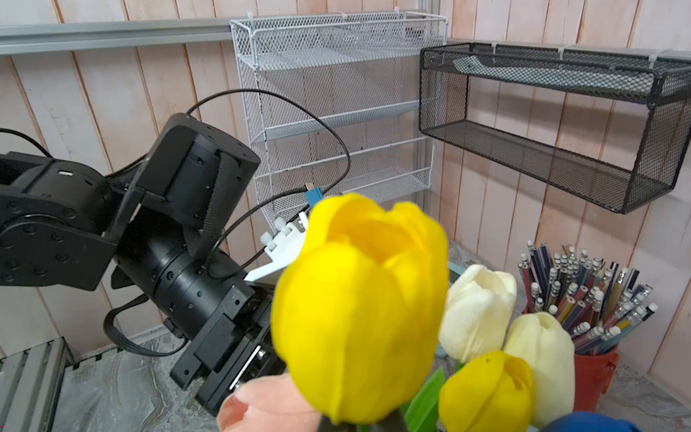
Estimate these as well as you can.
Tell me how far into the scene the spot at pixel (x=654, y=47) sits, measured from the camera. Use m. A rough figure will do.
0.39

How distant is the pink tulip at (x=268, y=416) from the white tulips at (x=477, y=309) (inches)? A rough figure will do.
4

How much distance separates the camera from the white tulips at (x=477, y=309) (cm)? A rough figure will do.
16

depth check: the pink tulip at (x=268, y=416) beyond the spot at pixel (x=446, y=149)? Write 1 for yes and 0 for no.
0

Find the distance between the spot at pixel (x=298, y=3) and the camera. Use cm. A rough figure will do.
59

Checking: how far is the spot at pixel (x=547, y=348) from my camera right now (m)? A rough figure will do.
0.15

